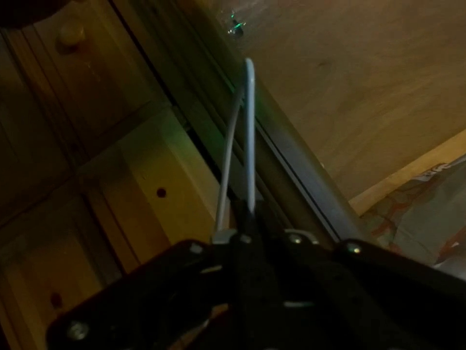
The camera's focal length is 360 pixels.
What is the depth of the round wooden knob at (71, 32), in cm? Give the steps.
Real size ≈ 4.4 cm
Opposite edges: (59, 40), (82, 26)
Size in the image = √((82 − 59)² + (40 − 26)²) = 27 px
Depth = focal length × real size ÷ size in the image = 360 × 4.4 ÷ 27 = 58.7 cm
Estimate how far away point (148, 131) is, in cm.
44.8
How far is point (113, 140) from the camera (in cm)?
54.6
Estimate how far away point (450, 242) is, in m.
0.599
